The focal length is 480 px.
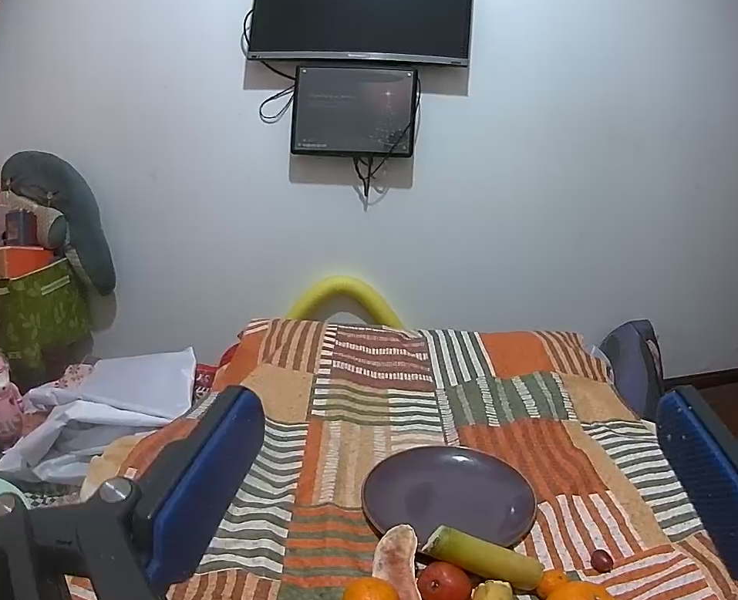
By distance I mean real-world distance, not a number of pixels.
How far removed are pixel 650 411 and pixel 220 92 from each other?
6.111ft

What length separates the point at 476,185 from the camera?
154.1cm

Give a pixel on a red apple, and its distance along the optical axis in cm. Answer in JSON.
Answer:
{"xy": [444, 586], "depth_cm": 35.4}

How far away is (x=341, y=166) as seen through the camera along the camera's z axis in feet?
5.012

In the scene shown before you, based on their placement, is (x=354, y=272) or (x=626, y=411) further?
(x=354, y=272)

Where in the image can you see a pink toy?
(1, 401)

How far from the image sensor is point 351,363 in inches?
32.15

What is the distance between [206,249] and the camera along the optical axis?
1601 mm

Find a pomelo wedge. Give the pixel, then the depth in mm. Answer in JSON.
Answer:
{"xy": [401, 571], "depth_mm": 384}

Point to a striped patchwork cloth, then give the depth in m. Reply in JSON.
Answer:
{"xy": [382, 405], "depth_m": 0.738}

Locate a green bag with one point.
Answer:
(35, 308)

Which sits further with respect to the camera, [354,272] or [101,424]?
[354,272]

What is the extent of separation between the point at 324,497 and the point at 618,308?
1563 millimetres

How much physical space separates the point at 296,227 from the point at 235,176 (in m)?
0.274

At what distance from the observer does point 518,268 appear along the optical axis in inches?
63.95

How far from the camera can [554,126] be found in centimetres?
148.0

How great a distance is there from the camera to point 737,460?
0.237 ft

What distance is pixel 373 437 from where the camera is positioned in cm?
65.8

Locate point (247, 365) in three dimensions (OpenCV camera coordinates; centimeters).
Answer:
(-22.0, 11.8, 82.5)

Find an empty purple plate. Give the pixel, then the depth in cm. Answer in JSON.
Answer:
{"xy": [448, 497], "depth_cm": 51.5}

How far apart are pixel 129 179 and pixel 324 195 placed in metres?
0.734

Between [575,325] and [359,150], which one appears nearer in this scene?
[359,150]

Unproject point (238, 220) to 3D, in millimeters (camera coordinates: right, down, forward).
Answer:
(-454, -262, 1574)
